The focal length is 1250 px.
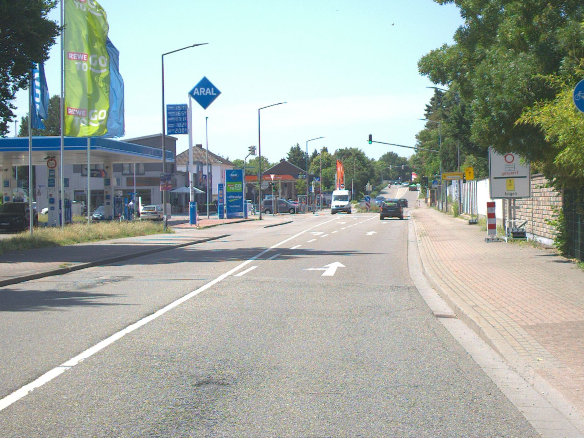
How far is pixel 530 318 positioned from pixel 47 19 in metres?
24.9

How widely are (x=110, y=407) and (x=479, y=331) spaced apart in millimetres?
6430

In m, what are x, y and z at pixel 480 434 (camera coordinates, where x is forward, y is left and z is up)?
(8.27, -1.24, -1.42)

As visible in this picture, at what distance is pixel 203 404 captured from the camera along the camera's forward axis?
9467mm

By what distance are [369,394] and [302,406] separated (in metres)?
0.72

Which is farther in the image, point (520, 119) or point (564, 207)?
point (564, 207)

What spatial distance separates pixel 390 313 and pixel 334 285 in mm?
5054

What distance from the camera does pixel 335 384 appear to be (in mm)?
10481

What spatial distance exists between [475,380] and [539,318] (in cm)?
435

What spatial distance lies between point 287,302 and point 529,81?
8.90 metres

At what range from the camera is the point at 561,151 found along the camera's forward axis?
2601 centimetres

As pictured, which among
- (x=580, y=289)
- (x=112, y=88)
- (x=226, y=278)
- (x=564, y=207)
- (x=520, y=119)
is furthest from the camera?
(x=112, y=88)

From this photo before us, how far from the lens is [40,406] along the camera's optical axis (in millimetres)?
9517

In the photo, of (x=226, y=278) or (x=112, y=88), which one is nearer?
(x=226, y=278)

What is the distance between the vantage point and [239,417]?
8.95 meters

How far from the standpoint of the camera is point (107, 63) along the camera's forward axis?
4812cm

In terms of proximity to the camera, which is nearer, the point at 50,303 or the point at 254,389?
the point at 254,389

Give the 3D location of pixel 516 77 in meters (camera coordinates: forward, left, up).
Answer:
(25.44, -4.58, 2.87)

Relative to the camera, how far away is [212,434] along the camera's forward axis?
27.3 feet

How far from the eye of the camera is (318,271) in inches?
1009

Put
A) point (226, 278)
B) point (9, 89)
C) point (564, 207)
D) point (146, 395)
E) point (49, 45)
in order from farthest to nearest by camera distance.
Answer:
point (9, 89) → point (49, 45) → point (564, 207) → point (226, 278) → point (146, 395)

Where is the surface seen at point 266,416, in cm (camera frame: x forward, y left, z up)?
(896, 18, -140)

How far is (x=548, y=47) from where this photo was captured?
81.5 ft
